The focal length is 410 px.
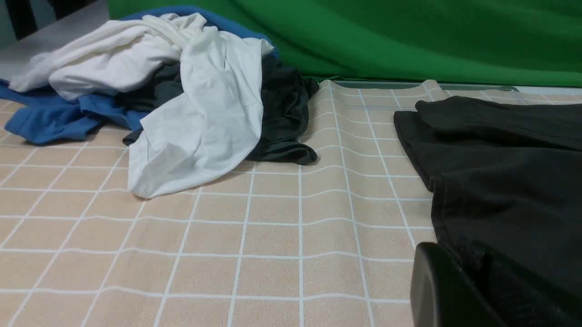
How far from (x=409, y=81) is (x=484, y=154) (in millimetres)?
246

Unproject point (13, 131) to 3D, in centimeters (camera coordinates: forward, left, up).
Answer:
(44.0, 29.8, 4.0)

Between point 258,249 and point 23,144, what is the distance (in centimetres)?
30.7

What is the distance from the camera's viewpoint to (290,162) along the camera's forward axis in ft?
1.449

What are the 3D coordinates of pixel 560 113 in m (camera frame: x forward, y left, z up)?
(0.530, -0.343, 0.071)

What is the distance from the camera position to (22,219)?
352 millimetres

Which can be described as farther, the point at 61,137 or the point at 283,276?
the point at 61,137

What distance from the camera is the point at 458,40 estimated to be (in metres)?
0.622

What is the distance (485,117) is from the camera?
0.497 meters

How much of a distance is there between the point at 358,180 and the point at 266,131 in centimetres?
12.7

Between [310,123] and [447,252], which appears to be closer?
[447,252]

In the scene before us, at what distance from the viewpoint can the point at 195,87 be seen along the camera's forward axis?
1.440 ft

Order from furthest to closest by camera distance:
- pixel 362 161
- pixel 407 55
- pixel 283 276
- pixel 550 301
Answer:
pixel 407 55 → pixel 362 161 → pixel 283 276 → pixel 550 301

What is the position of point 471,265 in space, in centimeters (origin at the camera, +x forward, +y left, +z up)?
(10.1, -4.3, -2.4)

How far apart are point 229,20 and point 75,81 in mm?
241

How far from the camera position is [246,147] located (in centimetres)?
43.5

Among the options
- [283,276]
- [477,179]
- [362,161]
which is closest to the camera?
[283,276]

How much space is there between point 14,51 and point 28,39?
0.211ft

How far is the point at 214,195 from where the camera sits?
1.276 feet

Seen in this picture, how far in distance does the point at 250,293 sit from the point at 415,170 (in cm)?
22.8

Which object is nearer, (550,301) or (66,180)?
(550,301)

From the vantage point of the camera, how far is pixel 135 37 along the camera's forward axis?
1.605 feet

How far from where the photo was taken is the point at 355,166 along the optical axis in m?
0.431
